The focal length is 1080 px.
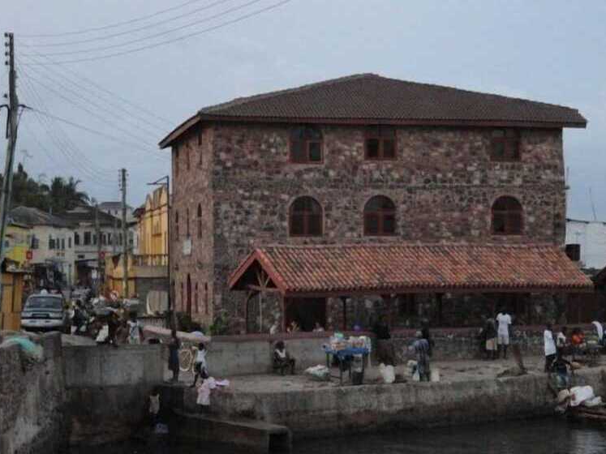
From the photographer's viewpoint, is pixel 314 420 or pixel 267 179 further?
pixel 267 179

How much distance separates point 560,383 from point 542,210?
11869 millimetres

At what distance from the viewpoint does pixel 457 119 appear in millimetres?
39164

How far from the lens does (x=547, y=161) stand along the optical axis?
4059cm

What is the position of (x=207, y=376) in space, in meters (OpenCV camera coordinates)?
(-2.42, 3.78, 27.18)

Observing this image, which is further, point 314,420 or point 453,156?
point 453,156

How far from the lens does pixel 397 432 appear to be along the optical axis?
2754 centimetres

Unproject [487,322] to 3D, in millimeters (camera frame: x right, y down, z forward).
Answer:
(5709, 2955, 33320)

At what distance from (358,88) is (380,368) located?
50.9 feet

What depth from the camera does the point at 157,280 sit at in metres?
53.7

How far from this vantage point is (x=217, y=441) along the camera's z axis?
996 inches

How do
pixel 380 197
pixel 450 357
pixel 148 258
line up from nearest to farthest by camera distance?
1. pixel 450 357
2. pixel 380 197
3. pixel 148 258

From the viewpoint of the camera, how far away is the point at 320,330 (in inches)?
1329

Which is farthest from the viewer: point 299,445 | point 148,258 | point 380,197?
point 148,258

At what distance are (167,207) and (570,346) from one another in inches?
1074

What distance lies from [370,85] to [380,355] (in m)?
14.9

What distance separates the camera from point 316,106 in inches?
1522

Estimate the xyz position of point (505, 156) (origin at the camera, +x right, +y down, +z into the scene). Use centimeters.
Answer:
(760, -263, 4028)

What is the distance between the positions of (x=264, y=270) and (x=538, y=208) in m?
12.0

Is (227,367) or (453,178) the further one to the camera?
(453,178)

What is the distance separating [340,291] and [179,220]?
12.9 metres

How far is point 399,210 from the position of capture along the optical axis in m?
39.3

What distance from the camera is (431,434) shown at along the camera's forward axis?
1080 inches
